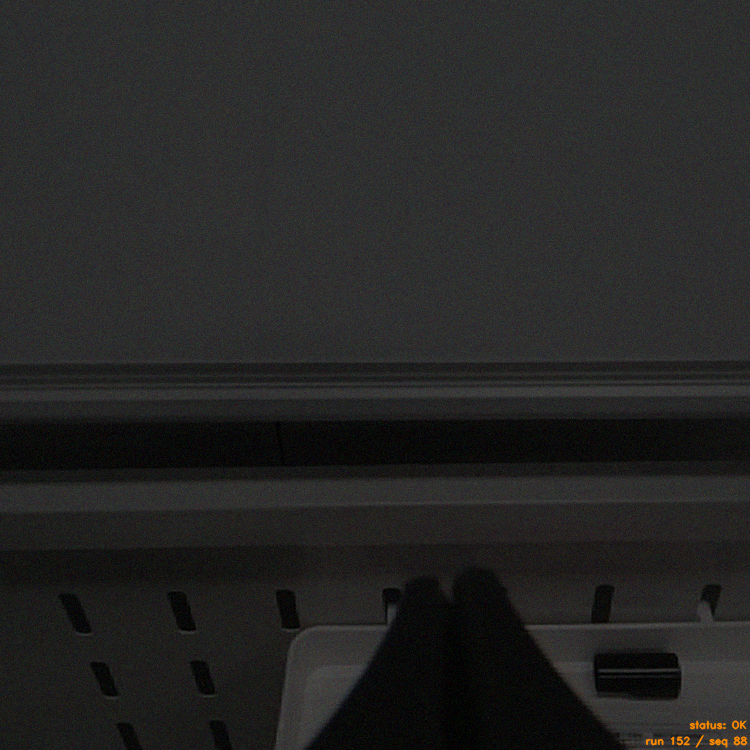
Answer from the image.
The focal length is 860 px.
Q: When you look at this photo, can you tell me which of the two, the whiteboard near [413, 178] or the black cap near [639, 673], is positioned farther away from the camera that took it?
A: the black cap
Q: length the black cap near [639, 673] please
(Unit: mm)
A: 32 mm
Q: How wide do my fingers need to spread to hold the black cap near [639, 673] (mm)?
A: 17 mm
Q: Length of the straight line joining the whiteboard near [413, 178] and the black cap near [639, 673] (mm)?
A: 209 mm
